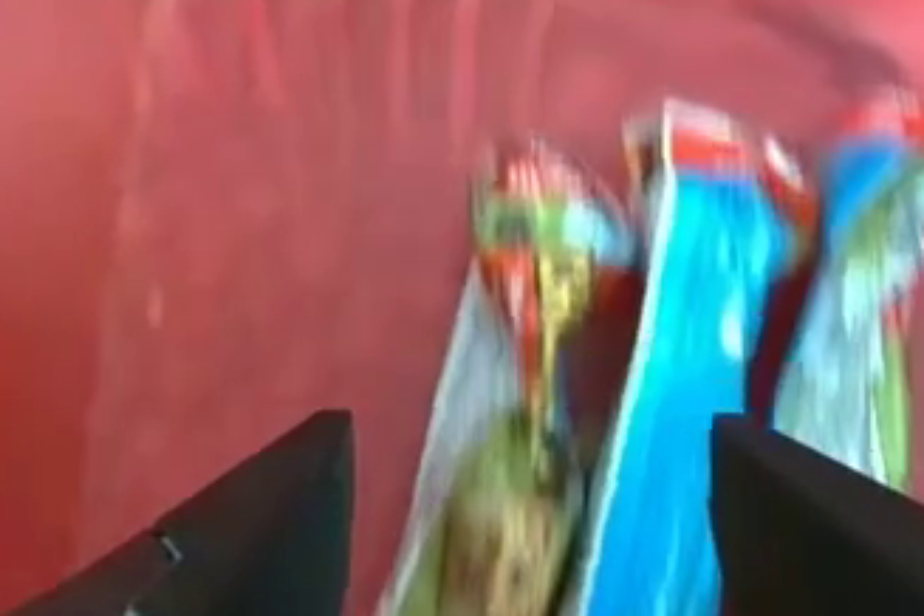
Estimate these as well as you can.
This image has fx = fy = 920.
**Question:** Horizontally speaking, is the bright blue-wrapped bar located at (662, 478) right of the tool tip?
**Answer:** yep

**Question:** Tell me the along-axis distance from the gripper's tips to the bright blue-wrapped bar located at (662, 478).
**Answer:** That'd be 5.4 centimeters.

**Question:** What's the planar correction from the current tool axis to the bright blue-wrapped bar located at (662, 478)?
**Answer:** You'd move 3.0 centimeters right and 3.7 centimeters down.

